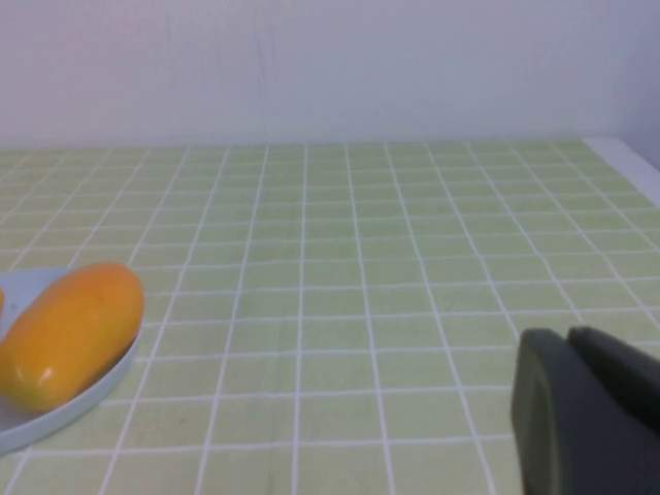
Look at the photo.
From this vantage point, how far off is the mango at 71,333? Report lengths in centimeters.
I'd say 36.9 cm.
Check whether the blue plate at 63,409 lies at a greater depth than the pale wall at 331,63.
No.
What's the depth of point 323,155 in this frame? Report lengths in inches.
The camera is 31.3 in from point 323,155.
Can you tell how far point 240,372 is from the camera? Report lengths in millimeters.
Point 240,372 sits about 412 mm away.
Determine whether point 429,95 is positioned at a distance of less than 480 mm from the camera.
No.
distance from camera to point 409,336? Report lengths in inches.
Roughly 17.5 in.
